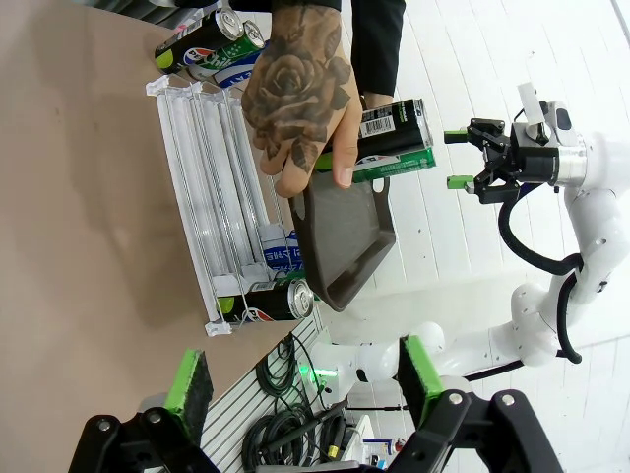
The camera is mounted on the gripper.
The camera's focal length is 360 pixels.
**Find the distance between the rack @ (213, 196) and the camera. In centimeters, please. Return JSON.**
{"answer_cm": 54.2}

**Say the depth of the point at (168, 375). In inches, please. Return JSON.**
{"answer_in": 16.3}

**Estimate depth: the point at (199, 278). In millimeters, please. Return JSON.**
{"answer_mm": 493}

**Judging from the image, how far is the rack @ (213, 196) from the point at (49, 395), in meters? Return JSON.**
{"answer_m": 0.373}

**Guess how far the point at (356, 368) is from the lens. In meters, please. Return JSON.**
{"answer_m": 0.969}

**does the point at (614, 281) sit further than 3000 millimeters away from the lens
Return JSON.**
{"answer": false}

